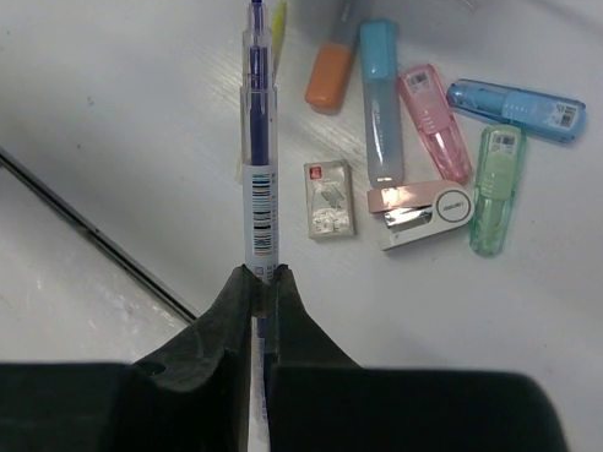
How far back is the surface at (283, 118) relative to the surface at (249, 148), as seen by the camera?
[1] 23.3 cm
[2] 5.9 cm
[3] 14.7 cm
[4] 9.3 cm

[1]

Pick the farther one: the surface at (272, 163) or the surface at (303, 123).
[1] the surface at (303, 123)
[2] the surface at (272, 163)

[1]

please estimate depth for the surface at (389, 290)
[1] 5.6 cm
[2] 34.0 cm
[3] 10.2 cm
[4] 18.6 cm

[2]

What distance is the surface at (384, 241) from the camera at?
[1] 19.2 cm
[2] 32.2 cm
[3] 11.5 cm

[2]

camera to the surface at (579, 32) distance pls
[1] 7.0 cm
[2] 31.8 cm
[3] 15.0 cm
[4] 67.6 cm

[2]

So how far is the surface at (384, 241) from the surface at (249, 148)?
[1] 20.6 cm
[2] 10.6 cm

[1]

